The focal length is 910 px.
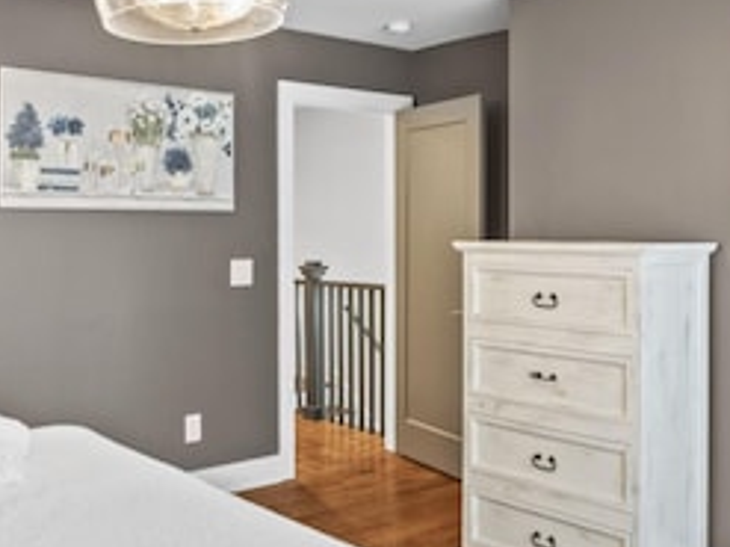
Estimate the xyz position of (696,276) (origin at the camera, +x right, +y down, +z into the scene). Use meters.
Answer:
(1.20, 0.00, 3.42)

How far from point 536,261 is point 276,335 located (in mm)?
1747

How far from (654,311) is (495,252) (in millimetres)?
655

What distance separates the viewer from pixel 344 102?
5.02 meters

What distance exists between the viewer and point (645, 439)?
3.19m

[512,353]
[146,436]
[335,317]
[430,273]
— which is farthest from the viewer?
[335,317]

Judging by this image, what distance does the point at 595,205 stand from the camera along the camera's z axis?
385 centimetres

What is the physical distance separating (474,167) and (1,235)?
7.85ft

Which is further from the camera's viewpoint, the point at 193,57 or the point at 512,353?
the point at 193,57

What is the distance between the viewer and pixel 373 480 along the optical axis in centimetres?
492

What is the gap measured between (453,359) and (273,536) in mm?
3137

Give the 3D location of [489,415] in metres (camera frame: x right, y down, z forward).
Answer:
(0.48, 0.55, 3.65)

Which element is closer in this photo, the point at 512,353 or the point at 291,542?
the point at 291,542

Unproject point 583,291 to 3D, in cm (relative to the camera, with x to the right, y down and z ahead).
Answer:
(77, 6, 331)

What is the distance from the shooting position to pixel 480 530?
371 centimetres

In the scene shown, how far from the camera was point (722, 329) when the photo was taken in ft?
11.4

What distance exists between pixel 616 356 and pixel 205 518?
1733 mm

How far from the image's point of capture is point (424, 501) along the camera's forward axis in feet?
15.1

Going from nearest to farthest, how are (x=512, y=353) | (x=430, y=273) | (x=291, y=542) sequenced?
(x=291, y=542)
(x=512, y=353)
(x=430, y=273)

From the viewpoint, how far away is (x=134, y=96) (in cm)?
413

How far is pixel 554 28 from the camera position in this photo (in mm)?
3939

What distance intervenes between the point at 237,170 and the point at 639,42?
2.00 metres

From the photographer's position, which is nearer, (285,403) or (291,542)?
(291,542)
